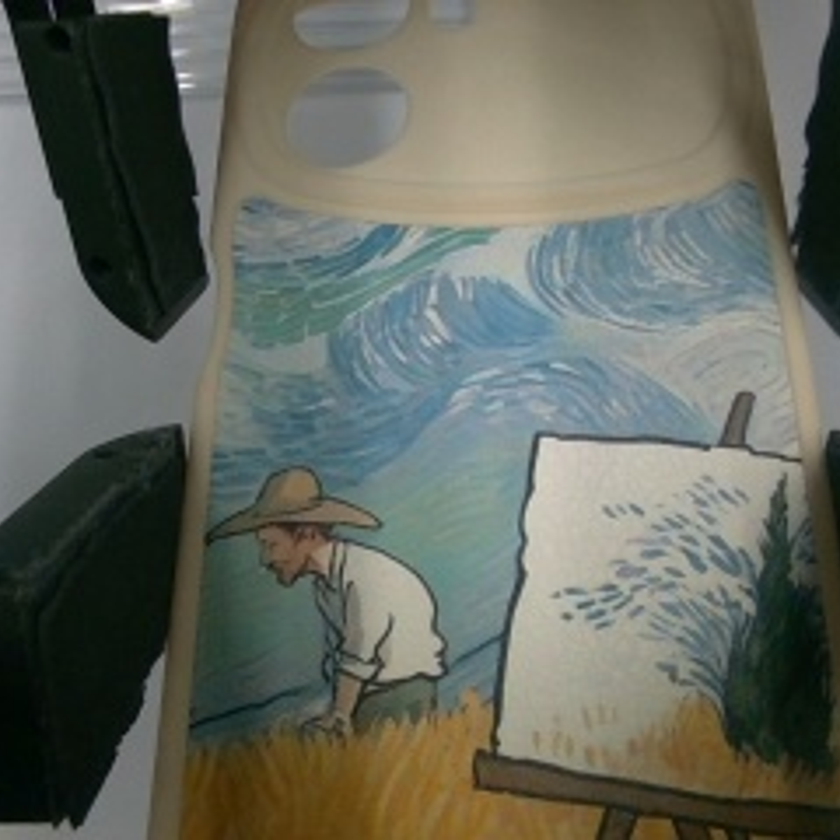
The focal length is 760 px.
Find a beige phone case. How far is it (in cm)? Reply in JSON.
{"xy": [512, 638], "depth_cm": 7.9}
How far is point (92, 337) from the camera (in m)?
0.245
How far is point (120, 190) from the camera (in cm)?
10.1
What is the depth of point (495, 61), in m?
0.104
